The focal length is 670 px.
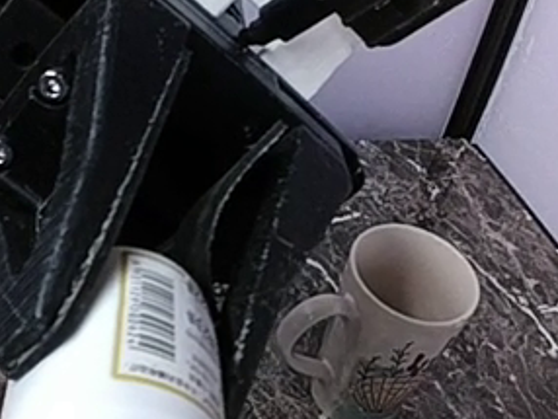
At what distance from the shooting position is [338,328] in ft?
1.458

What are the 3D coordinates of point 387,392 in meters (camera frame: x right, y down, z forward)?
(0.077, 0.126, 0.450)

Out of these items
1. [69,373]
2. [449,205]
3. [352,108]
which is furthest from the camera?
[352,108]

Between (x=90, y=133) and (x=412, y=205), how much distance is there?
25.42 inches

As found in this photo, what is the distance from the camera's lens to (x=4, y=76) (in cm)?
14.9

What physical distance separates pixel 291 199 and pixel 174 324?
0.050 metres

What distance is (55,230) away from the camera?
97 mm

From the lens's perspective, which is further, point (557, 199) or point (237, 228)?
point (557, 199)

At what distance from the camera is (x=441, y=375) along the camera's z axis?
21.70 inches

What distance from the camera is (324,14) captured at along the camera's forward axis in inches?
5.76

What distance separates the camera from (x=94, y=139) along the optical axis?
0.107 metres

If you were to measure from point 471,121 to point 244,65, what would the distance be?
794mm

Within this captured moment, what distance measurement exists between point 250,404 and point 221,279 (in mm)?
387

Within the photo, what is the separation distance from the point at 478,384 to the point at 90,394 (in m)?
0.530

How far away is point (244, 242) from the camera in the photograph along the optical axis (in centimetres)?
13.3

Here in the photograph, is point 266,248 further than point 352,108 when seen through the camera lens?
No

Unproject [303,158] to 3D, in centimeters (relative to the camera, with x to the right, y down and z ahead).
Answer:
(0.5, -1.1, 14.7)

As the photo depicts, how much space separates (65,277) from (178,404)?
0.025m

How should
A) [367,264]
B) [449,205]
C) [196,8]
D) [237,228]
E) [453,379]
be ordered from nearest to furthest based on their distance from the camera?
[237,228] → [196,8] → [367,264] → [453,379] → [449,205]

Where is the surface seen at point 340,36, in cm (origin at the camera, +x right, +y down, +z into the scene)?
(1.6, -4.5, 16.9)

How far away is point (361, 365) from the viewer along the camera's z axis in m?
0.439

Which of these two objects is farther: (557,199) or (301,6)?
(557,199)

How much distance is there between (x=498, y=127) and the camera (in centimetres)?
85.7
